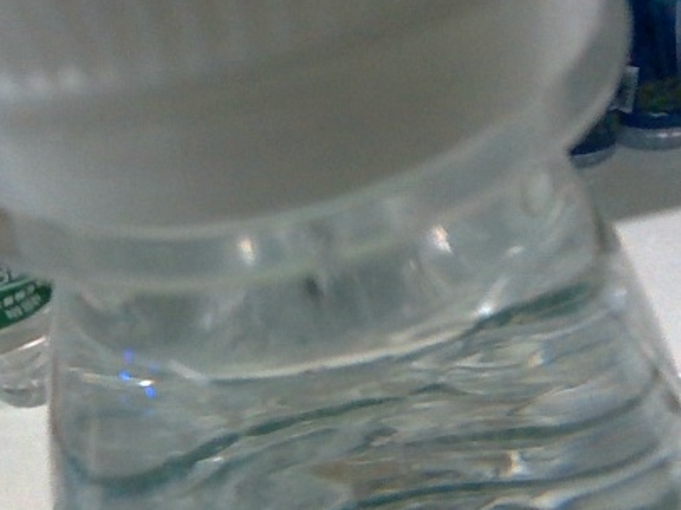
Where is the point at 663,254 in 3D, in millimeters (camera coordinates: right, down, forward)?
(200, -1, 425)

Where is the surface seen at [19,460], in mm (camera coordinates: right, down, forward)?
(-173, 111, 354)

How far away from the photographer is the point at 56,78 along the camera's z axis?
0.737 ft

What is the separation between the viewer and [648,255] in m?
0.43

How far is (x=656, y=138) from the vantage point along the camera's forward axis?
1.713 ft

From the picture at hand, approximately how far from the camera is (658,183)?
49.2cm

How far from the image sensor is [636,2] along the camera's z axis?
0.47 m

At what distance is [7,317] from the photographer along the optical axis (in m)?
0.35

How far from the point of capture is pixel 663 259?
1.386 ft

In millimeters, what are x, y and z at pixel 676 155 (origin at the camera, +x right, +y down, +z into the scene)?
(256, -76, 520)

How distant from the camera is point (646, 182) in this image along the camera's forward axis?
1.626 feet

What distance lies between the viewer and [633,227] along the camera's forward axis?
45.4 cm
